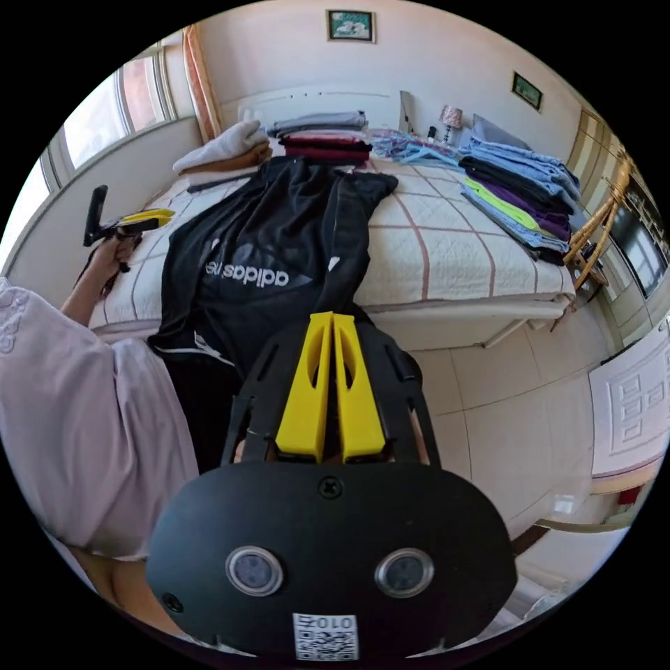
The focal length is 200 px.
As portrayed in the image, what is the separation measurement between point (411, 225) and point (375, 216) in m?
0.086

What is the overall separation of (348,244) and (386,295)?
0.415ft

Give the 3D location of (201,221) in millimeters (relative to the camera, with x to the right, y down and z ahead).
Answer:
(-371, -336, 405)

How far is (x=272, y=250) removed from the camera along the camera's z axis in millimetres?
345

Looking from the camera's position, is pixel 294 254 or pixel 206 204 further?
pixel 206 204

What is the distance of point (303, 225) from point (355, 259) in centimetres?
15.6

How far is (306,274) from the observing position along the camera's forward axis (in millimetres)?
344

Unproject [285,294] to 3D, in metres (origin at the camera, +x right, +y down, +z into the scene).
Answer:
(-0.087, -0.086, 0.333)

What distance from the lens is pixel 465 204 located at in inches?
17.99

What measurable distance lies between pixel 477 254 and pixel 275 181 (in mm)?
562

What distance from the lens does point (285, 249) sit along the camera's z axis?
346 millimetres

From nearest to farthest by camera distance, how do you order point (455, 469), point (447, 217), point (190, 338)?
point (190, 338), point (447, 217), point (455, 469)

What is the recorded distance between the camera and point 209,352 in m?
0.290

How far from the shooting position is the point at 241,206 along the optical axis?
42.0 centimetres

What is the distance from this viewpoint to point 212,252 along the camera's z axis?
0.355m

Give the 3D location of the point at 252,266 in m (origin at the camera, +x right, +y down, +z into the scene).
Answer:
(-0.157, -0.145, 0.340)

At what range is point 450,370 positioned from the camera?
0.843 m

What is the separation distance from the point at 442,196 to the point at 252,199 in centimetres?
57.9

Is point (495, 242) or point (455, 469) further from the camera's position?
point (455, 469)

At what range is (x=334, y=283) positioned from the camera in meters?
0.320

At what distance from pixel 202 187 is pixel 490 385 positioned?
162.1 cm

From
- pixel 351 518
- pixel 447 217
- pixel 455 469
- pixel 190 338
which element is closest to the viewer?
pixel 351 518
